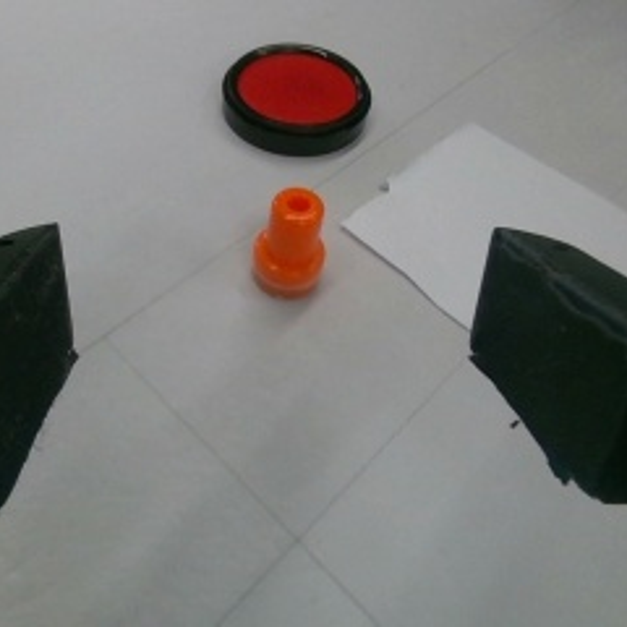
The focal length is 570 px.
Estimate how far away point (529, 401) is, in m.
0.094
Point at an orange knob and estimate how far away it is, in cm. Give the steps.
Location: (291, 254)
Edges: (289, 189), (289, 296)
Apparent size = 296 - 189 = 107 px
Real size: about 3.8 cm
Distance = focal length * real size / apparent size = 570 * 3.8 / 107 = 20.2 cm
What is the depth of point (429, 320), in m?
0.203
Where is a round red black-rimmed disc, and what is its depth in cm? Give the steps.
Location: (293, 87)
Edges: (225, 100), (369, 100)
Apparent size = 369 - 225 = 144 px
Real size: about 6.5 cm
Distance = focal length * real size / apparent size = 570 * 6.5 / 144 = 25.7 cm
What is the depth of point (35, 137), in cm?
24.6
